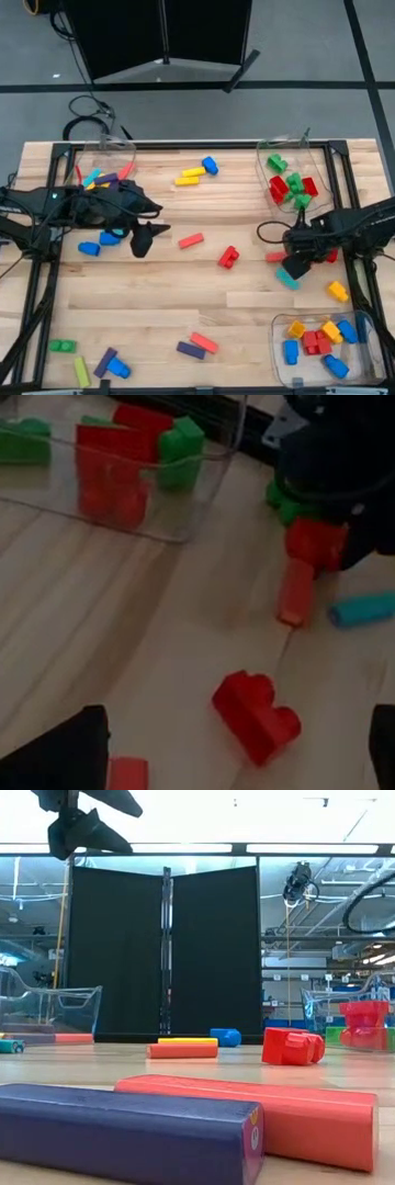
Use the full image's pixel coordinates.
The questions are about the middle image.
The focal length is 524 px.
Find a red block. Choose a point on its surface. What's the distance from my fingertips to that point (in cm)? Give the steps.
Where the fingertips would meet: at (248, 734), depth: about 11.0 cm
Red block: at (257, 714), depth: about 36.9 cm
Forward = object depth - fingertip depth = 36.9 - 11.0 = 25.9 cm
Right of the fingertips: about 3.0 cm
Down from the fingertips: about 3.2 cm
Distance = sqrt(forward^2 + right^2 + down^2) = sqrt(25.9^2 + 3.0^2 + 3.2^2) = 26.3 cm
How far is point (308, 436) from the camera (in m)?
0.403
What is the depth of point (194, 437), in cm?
50.1
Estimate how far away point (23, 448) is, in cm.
44.2
